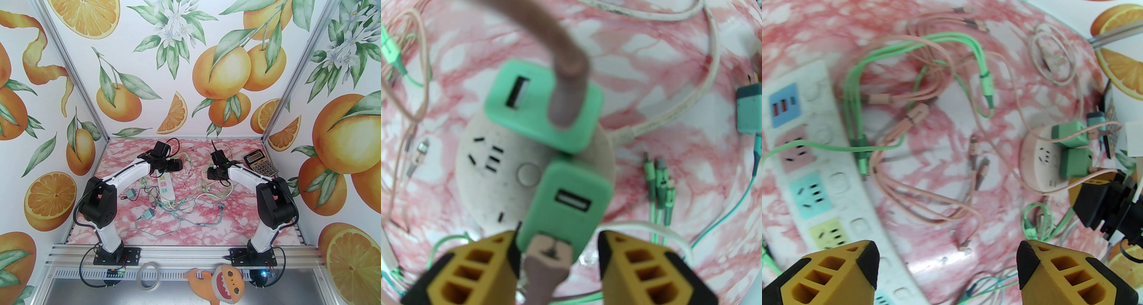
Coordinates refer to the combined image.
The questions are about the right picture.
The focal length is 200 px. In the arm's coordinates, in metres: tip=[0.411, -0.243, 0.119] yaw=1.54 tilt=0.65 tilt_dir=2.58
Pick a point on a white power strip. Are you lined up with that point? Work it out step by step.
White power strip: pixel (806, 148)
Going straight down, the gripper lands at: (897, 207)
Offset right in the image ≈ -0.085 m
Offset up in the image ≈ 0.053 m
Image right, in the arm's axes = (cos(yaw), sin(yaw)) = (cos(1.54), sin(1.54)) = (0.031, 1.000)
Image up, in the arm's axes = (-sin(yaw), cos(yaw)) = (-1.000, 0.031)
Move = offset right · image right + offset up · image up = -0.085 · (0.031, 1.000) + 0.053 · (-1.000, 0.031) = (-0.056, -0.083) m
Target = tip + move = (0.411, -0.243) + (-0.056, -0.083) = (0.355, -0.326) m
Distance to move = √((-0.056)² + (-0.083)²) = 0.100 m
Lined up (within 0.02 m)? 0.100 ≥ 0.02, so no
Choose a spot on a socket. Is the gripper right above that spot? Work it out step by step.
Socket: pixel (1037, 160)
Going straight down, the gripper lands at: (897, 207)
Offset right in the image ≈ 0.167 m
Offset up in the image ≈ 0.046 m
Image right, in the arm's axes = (cos(yaw), sin(yaw)) = (cos(1.54), sin(1.54)) = (0.031, 1.000)
Image up, in the arm's axes = (-sin(yaw), cos(yaw)) = (-1.000, 0.031)
Move = offset right · image right + offset up · image up = 0.167 · (0.031, 1.000) + 0.046 · (-1.000, 0.031) = (-0.041, 0.168) m
Target = tip + move = (0.411, -0.243) + (-0.041, 0.168) = (0.370, -0.075) m
Distance to move = √((-0.041)² + 0.168²) = 0.173 m
Lined up (within 0.02 m)? 0.173 ≥ 0.02, so no
